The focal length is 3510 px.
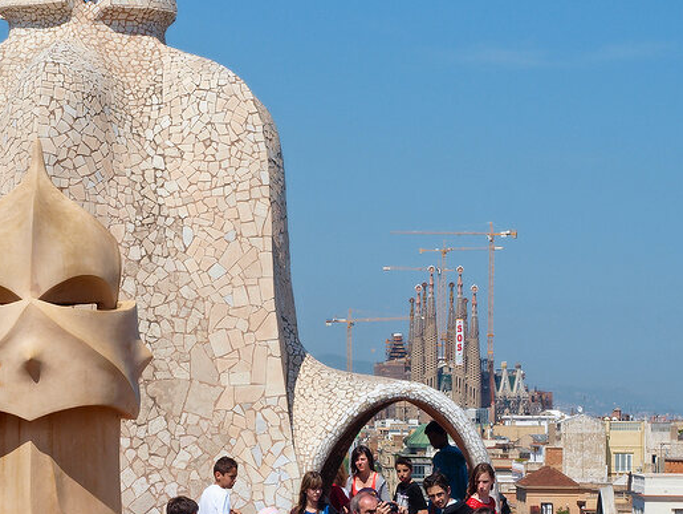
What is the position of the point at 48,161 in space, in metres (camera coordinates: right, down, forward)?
(-2.27, -0.74, 27.15)

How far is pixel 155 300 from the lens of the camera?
91.3ft

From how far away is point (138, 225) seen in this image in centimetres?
2798

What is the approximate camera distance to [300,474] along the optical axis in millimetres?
27398

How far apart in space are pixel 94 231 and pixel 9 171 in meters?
16.3

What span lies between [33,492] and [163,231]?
1724 centimetres

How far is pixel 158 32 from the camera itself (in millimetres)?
30405

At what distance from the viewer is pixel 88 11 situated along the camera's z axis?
29.9 m

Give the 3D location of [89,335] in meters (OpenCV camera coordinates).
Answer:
(-0.79, 0.24, 10.99)

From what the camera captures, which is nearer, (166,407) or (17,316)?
(17,316)

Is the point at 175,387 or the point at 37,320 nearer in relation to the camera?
the point at 37,320

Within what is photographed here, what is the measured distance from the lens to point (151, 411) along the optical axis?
90.1ft

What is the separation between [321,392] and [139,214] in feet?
6.92

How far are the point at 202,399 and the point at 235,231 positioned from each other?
154 cm

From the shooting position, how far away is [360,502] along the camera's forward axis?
1940 centimetres

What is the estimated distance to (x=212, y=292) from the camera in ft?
92.3

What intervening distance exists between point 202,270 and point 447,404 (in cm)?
259

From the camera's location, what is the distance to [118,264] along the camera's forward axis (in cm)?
1165

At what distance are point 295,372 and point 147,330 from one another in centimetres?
168

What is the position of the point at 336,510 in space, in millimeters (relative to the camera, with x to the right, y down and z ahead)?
(-34, 1643, 22747)

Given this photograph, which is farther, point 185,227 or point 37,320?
point 185,227
